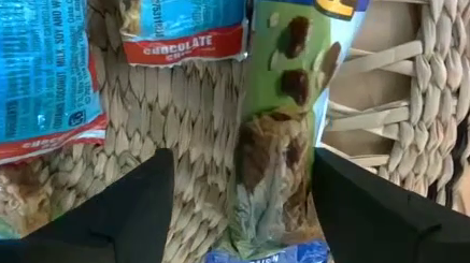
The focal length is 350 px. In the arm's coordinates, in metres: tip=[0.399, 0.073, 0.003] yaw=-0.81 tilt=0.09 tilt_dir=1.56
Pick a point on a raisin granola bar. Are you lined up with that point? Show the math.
Raisin granola bar: at (278, 148)
Where the gripper would land: (249, 166)
Offset right in the picture ≈ 0.006 m
Offset up in the picture ≈ 0.014 m
Picture right, in the arm's axes = (cos(yaw), sin(yaw)) = (cos(-0.81), sin(-0.81)) = (0.689, -0.724)
Picture up, in the arm's axes = (-sin(yaw), cos(yaw)) = (0.724, 0.689)
Move = offset right × picture right + offset up × picture up = 0.006 × (0.689, -0.724) + 0.014 × (0.724, 0.689) = (0.014, 0.005) m
Target = tip + move = (0.399, 0.073) + (0.014, 0.005) = (0.413, 0.078) m
Length of the move = √(0.014² + 0.005²) = 0.015 m
Lined up (within 0.02 m)? 0.015 < 0.02, so yes
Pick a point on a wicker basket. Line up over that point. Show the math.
Wicker basket: at (433, 56)
Where the gripper would land: (249, 166)
Offset right in the picture ≈ 0.054 m
Offset up in the picture ≈ 0.035 m
Picture right, in the arm's axes = (cos(yaw), sin(yaw)) = (cos(-0.81), sin(-0.81)) = (0.689, -0.724)
Picture up, in the arm's axes = (-sin(yaw), cos(yaw)) = (0.724, 0.689)
Move = offset right × picture right + offset up × picture up = 0.054 × (0.689, -0.724) + 0.035 × (0.724, 0.689) = (0.063, -0.015) m
Target = tip + move = (0.399, 0.073) + (0.063, -0.015) = (0.462, 0.058) m
Length of the move = √(0.063² + (-0.015)²) = 0.065 m
Lined up before moving (within 0.02 m)? 0.065 ≥ 0.02, so no
